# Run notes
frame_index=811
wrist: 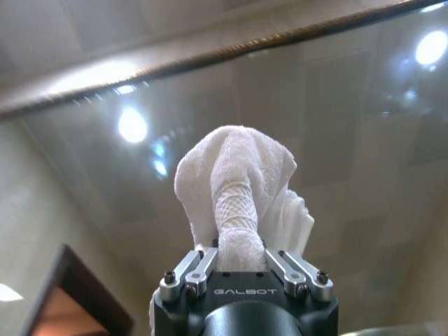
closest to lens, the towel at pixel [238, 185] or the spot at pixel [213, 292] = spot at pixel [213, 292]
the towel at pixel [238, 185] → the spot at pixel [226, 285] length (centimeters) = 6.8
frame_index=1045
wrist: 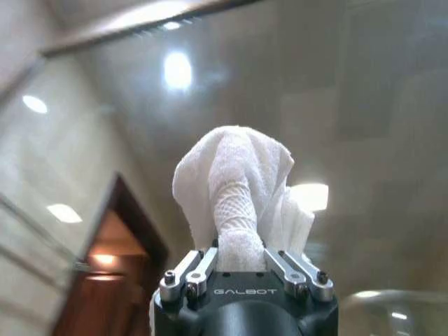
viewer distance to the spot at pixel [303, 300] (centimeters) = 11.8
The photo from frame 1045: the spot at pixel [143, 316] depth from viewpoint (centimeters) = 163.4
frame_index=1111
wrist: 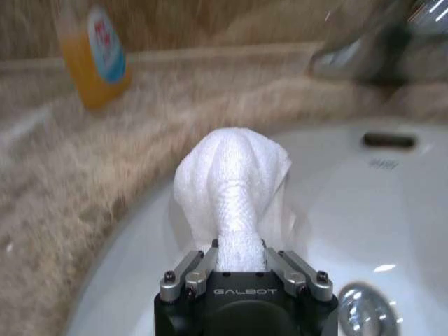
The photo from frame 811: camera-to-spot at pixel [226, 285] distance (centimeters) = 12.6
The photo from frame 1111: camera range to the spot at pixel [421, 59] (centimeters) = 20.1
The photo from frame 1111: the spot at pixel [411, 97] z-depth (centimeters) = 21.1
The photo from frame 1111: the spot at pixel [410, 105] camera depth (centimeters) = 21.1
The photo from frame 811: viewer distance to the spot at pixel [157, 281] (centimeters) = 177.0
